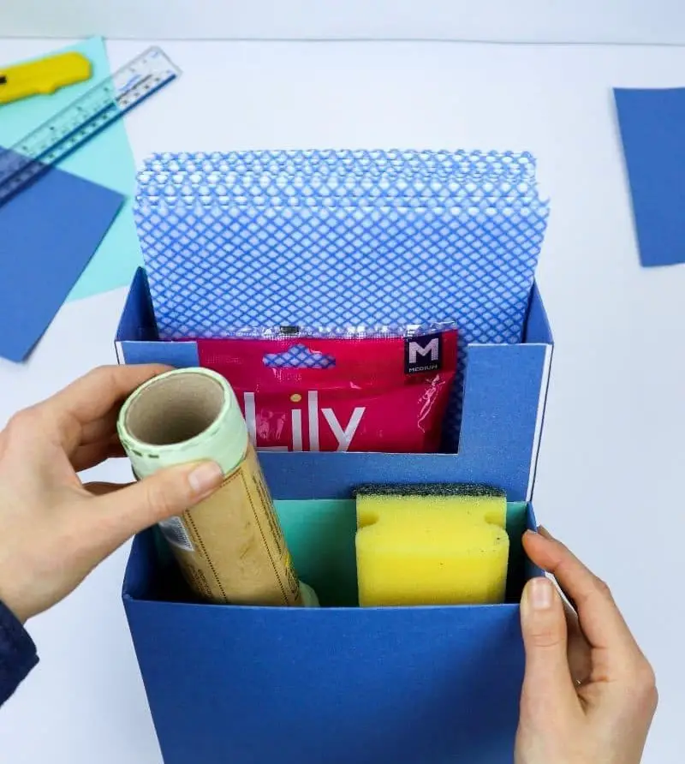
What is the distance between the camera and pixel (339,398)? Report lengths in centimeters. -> 58.7 centimeters.
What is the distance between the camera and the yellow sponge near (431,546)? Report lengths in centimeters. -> 56.3 centimeters.
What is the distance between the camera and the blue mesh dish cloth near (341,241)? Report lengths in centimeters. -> 54.0 centimeters.
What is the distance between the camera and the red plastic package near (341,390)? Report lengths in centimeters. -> 58.6 centimeters.
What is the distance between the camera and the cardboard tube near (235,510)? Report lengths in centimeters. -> 51.7 centimeters.
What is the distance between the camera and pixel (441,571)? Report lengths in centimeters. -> 56.7 centimeters.
